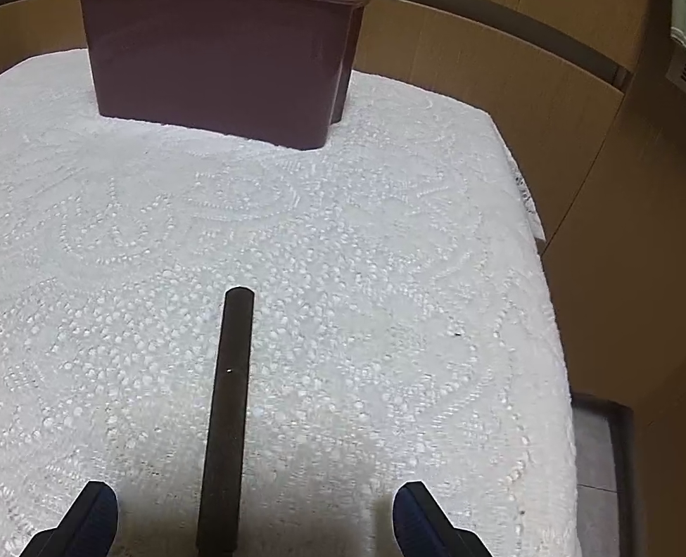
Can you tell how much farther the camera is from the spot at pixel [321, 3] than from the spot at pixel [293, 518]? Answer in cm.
Roughly 9.0 cm
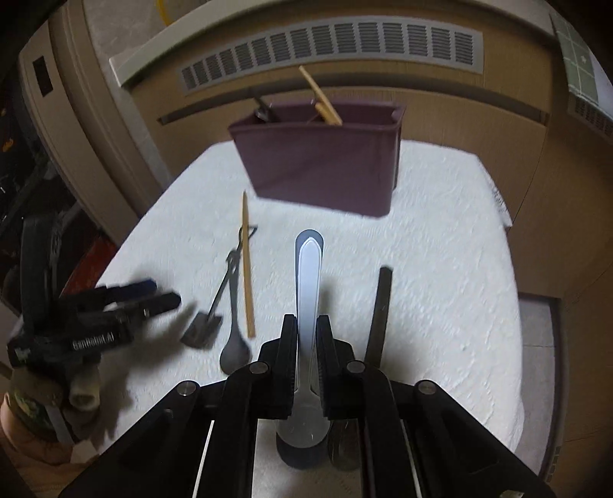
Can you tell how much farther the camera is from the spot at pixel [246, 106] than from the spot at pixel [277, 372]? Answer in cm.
Roughly 32.3 cm
